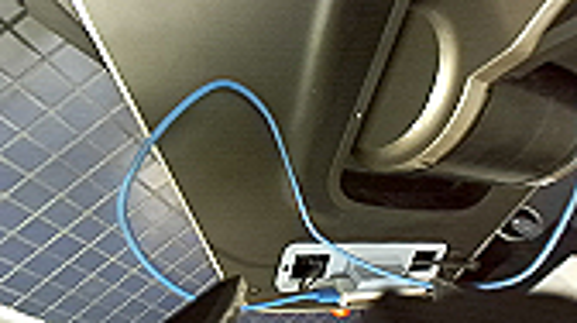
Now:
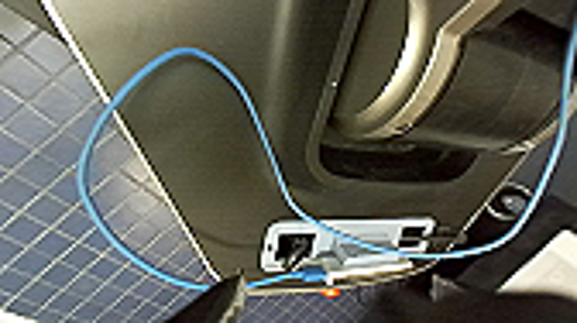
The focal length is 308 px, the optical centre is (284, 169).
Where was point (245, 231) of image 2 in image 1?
[263, 251]
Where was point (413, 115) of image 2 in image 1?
[439, 152]
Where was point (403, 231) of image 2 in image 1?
[415, 255]
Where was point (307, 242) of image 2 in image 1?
[321, 263]
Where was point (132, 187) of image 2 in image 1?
[145, 194]
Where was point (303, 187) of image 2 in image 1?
[322, 211]
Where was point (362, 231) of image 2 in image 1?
[375, 255]
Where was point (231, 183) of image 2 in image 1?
[253, 205]
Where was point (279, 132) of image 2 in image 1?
[303, 157]
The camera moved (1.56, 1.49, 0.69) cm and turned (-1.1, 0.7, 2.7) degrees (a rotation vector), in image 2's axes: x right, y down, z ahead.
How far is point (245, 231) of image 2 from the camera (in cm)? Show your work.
Same point in image 1: (263, 251)
Lens distortion: small
Without the rotation = (263, 251) rotated by (1.1, -0.7, -2.7) degrees = (263, 246)
Parallax in x = 263 - 245 = 18 px
Pixels from centre = 263 - 284 = -21 px
Depth = (focal length * move right - pixels from centre * move ahead) / parallax = (308 * 1.56 - (-21) * 0.69) / 18 = (480.48 - (-14.49)) / 18 = 494.97 / 18 = 27.5 cm
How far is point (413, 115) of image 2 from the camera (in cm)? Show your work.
Same point in image 1: (439, 152)
Lens distortion: small
Without the rotation = (439, 152) rotated by (1.1, -0.7, -2.7) degrees = (433, 139)
Parallax in y = 139 - 115 = 24 px
Pixels from centre = 139 - 169 = -30 px
Depth = (focal length * move down - pixels from centre * move ahead) / parallax = (308 * 1.49 - (-30) * 0.69) / 24 = (458.92 - (-20.7)) / 24 = 479.62 / 24 = 20.0 cm
